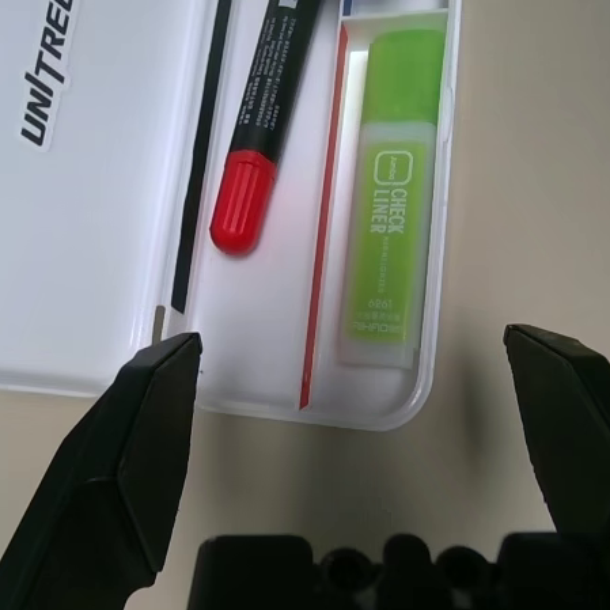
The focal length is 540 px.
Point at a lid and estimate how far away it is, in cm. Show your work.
Position in the image: (404, 68)
Opposite edges: (367, 73), (441, 80)
Apparent size = sqrt((441 - 367)**2 + (80 - 73)**2) = 74 px
Actual size ~ 2.5 cm
Depth = focal length * actual size / apparent size = 540 * 2.5 / 74 = 18.2 cm
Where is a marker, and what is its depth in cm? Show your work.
Position in the image: (247, 197)
Opposite edges: (238, 118), (286, 130)
Apparent size = sqrt((286 - 238)**2 + (130 - 118)**2) = 49 px
Actual size ~ 1.6 cm
Depth = focal length * actual size / apparent size = 540 * 1.6 / 49 = 17.6 cm
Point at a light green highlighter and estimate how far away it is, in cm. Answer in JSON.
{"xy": [386, 272], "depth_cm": 16.1}
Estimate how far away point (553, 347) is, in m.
0.10
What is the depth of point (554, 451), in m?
0.10
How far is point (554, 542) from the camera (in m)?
0.06
